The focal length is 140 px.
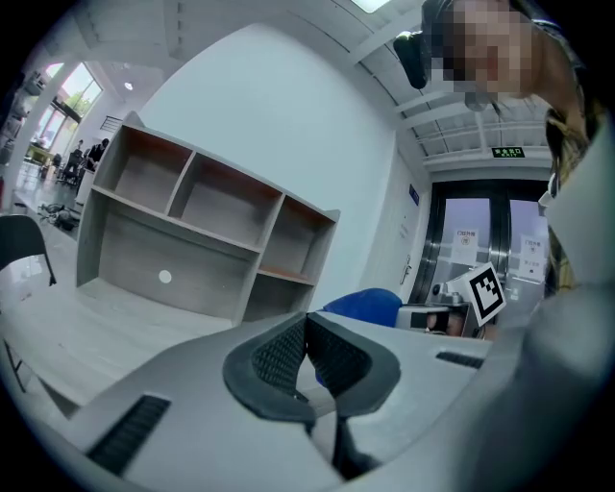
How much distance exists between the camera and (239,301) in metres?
0.504

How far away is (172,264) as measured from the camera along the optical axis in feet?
1.386

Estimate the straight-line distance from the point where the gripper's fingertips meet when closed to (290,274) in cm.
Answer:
50.1

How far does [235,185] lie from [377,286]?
48.73 inches

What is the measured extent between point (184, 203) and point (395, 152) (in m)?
1.516

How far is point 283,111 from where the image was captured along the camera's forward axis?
0.557 metres

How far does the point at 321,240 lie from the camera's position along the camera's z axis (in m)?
0.652

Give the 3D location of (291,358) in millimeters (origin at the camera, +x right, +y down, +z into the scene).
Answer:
(-10, 74, 78)

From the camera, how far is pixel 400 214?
1.241m

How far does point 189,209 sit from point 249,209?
0.228 metres

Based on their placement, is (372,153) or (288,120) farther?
(372,153)

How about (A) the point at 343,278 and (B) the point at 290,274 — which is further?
(A) the point at 343,278

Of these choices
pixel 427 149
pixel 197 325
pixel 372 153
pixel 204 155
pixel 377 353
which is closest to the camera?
pixel 377 353

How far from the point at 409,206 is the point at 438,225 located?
0.815 m

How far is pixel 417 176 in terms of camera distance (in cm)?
139.8

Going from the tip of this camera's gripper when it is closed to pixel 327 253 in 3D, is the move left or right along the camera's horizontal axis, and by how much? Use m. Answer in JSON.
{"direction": "right", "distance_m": 0.074}

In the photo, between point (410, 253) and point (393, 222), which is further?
point (410, 253)

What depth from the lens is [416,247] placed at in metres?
1.539

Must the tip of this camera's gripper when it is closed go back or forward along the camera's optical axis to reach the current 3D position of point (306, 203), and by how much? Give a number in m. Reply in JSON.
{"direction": "forward", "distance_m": 0.417}

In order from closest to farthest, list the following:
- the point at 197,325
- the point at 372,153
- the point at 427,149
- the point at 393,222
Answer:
the point at 197,325
the point at 372,153
the point at 393,222
the point at 427,149

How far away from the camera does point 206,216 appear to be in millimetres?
473

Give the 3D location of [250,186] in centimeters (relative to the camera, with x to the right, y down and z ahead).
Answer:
(-21.7, -21.7, 50.9)

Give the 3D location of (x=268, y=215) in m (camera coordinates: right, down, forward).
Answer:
(-0.147, -0.107, 0.530)

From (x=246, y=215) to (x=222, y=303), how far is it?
1.234 ft

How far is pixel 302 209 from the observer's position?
0.593 m

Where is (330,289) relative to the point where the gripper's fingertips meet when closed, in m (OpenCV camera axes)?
(0.124, 0.215, 0.714)

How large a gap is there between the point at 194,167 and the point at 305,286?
62.5 cm
